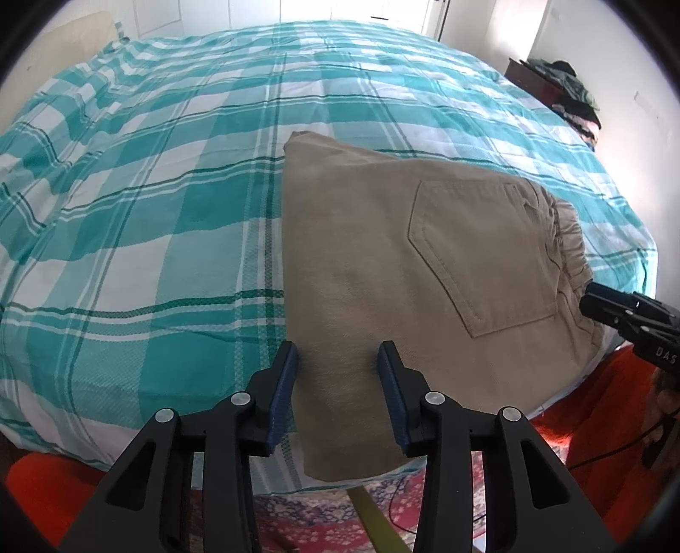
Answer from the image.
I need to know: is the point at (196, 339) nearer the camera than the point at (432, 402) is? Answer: No.
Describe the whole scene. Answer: A folded tan garment with a back pocket and a gathered waistband lies near the edge of a bed covered in a teal and white plaid cloth. Black gripper fingers reach in from the bottom, and another black gripper marked "DAS" is at the right by the waistband. Behind the bed are white walls and cabinets, with a pile of dark clothes on a brown piece of furniture at the upper right.
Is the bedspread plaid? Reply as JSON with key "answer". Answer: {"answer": "yes"}
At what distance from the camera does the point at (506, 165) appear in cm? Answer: 31.1 cm.
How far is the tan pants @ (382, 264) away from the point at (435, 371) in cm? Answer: 6.5 cm.
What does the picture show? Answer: Two black grippers are at a folded tan garment on a bed with a teal and white plaid cover.
